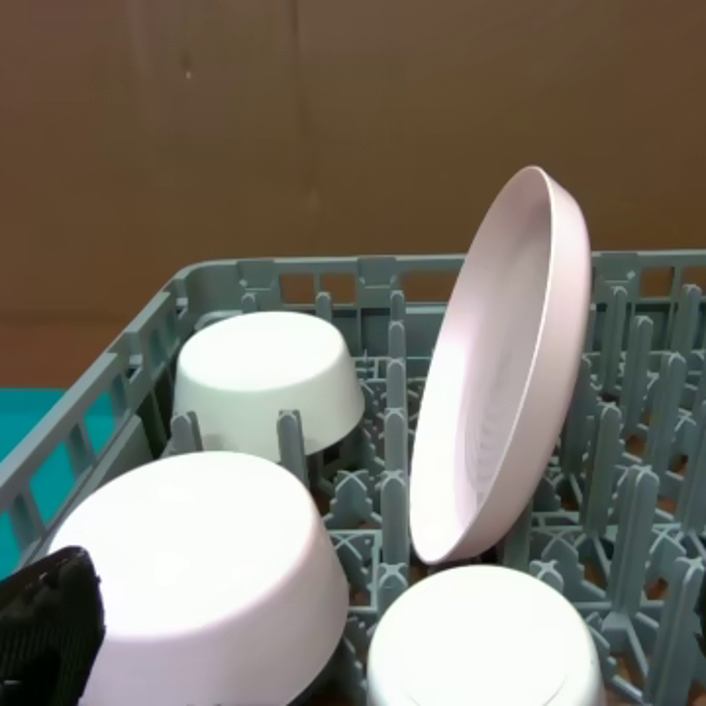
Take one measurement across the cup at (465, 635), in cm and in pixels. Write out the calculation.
Physical size ≈ 5.4 cm
Opposite edges: (373, 635), (591, 635)
Size in pixels = 591 − 373 = 218 px
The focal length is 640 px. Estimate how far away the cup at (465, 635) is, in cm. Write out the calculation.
Distance from the camera = focal length × physical size ÷ size in pixels = 640 × 5.4 ÷ 218 = 15.9 cm
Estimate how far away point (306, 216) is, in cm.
59.8
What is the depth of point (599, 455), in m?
0.329
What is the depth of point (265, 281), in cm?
50.1
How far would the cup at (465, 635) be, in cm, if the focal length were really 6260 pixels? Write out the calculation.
Distance from the camera = focal length × physical size ÷ size in pixels = 6260 × 5.4 ÷ 218 = 155.1 cm
